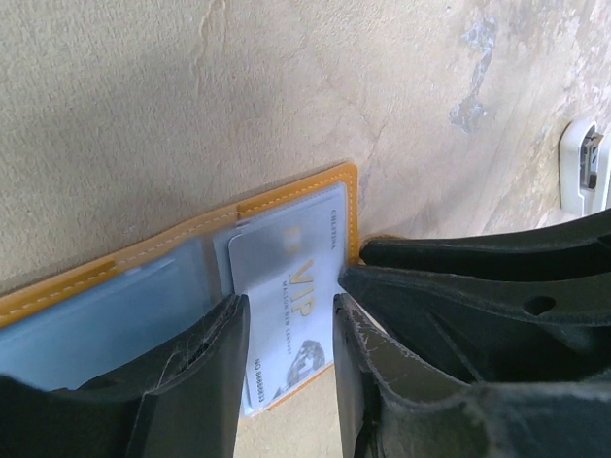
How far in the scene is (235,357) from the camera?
0.384 feet

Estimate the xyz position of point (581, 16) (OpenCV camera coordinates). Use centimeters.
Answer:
(18.3, -14.0, 27.2)

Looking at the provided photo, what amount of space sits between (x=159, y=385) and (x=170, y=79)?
82 millimetres

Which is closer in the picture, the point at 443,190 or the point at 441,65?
the point at 441,65

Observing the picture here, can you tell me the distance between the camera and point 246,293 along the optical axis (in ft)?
0.497

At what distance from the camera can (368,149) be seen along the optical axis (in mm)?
179

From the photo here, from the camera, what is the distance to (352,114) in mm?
164

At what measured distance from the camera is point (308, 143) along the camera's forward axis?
15.5cm

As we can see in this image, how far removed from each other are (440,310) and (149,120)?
118 millimetres

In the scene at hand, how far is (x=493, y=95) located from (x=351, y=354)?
199mm

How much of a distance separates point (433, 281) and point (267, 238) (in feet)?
0.207

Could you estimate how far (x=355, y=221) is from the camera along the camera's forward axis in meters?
0.186

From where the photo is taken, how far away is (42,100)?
0.318 ft

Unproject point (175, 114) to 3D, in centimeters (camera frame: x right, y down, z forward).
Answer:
(-3.7, -3.2, 11.9)

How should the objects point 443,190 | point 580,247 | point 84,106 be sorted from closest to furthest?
point 84,106
point 580,247
point 443,190

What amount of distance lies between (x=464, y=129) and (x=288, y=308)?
5.44 inches

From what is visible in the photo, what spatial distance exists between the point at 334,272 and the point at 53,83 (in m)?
0.122

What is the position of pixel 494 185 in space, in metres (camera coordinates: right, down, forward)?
(0.126, -0.029, 0.275)

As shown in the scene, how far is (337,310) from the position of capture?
0.435 feet

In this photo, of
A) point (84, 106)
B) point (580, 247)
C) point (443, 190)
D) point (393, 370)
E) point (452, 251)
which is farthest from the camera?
point (443, 190)

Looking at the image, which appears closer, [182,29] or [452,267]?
[182,29]

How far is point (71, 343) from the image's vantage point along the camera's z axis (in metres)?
0.114

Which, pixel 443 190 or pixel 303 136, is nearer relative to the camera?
pixel 303 136
